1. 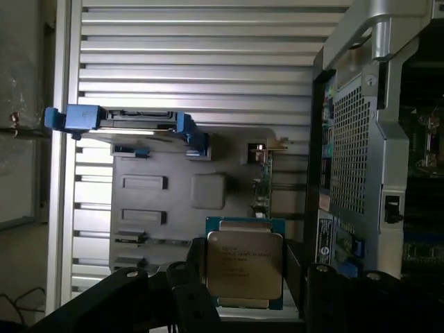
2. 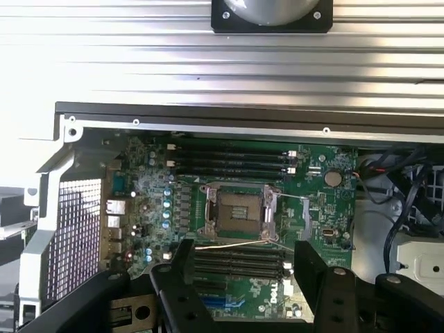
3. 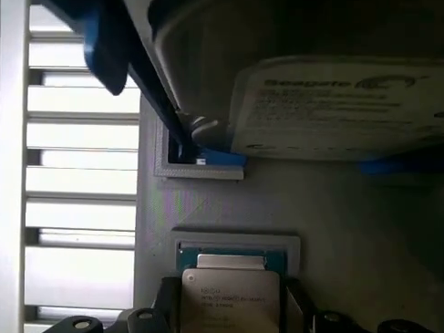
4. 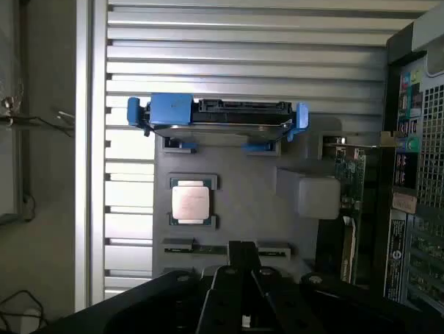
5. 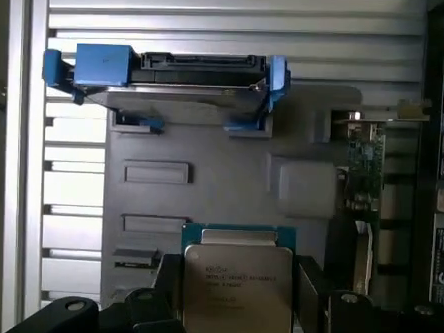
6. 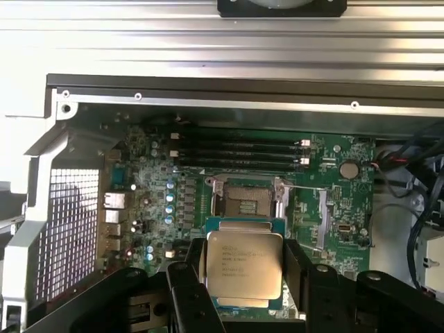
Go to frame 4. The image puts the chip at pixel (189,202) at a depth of 33cm.
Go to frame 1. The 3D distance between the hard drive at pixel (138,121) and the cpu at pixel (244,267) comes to 15cm.
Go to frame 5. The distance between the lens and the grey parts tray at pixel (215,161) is 34cm.
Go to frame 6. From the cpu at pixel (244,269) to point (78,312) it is 8cm.
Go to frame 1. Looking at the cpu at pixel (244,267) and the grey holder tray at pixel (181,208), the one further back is the grey holder tray.
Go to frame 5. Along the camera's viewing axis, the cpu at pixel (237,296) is 14cm out.
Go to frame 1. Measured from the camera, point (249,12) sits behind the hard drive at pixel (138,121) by 15cm.
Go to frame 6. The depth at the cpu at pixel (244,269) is 14cm.
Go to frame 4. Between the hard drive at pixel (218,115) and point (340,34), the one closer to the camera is the hard drive at pixel (218,115).
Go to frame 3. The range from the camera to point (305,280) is 17cm.
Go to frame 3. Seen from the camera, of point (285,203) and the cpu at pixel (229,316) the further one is point (285,203).
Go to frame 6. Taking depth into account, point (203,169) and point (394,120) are 20cm apart.
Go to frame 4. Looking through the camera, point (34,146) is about 114cm away.
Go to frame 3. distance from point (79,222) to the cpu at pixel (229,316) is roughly 9cm
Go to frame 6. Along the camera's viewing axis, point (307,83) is 17cm out.
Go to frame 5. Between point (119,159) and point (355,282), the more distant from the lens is point (119,159).
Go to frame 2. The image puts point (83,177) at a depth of 27cm.
